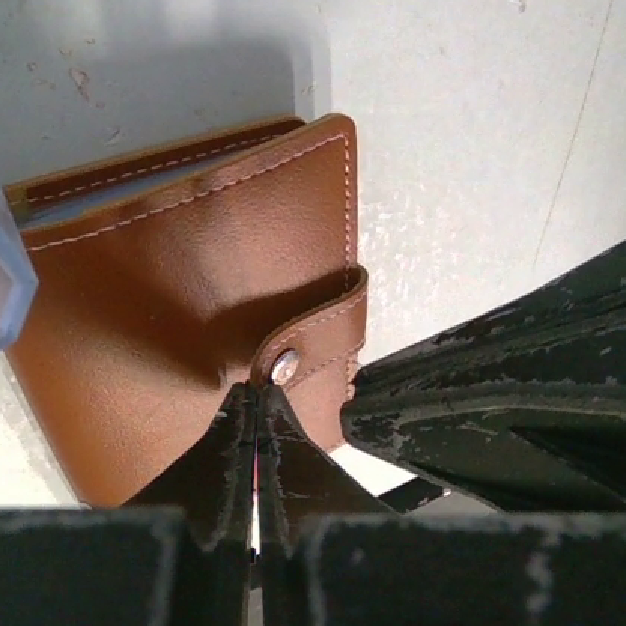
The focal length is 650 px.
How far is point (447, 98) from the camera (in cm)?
15.2
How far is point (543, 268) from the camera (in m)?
0.21
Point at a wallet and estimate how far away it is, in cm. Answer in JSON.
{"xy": [191, 235], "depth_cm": 12.5}
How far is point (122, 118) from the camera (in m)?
0.12
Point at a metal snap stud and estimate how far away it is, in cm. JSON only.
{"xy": [289, 361], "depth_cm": 15.1}
